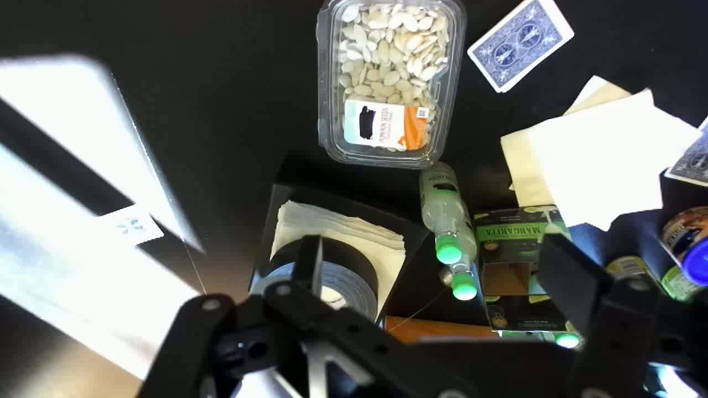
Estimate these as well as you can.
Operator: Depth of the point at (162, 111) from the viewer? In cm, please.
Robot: ~53.2 centimeters
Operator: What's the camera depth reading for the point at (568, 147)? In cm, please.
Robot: ~50.5 centimeters
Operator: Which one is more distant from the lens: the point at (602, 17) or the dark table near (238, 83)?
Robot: the dark table near (238, 83)
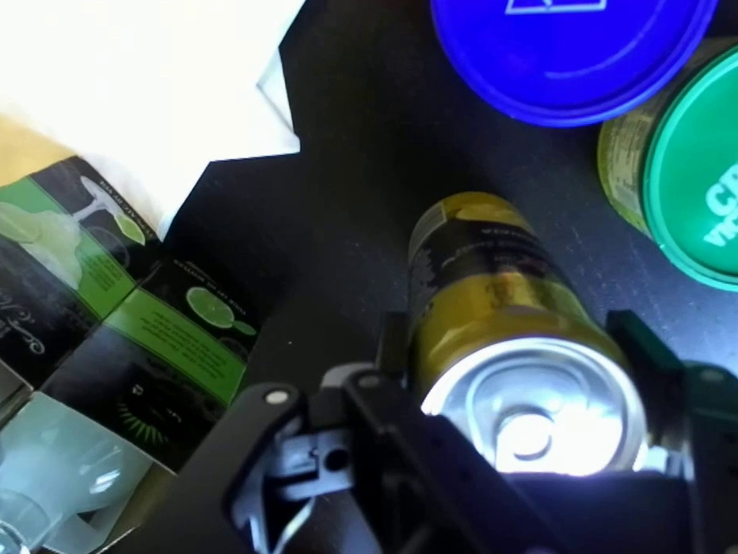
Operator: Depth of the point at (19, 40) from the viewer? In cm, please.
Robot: ~24.3 centimeters
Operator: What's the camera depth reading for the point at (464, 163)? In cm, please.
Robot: ~25.6 centimeters
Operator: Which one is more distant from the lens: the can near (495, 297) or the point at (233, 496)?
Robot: the can near (495, 297)
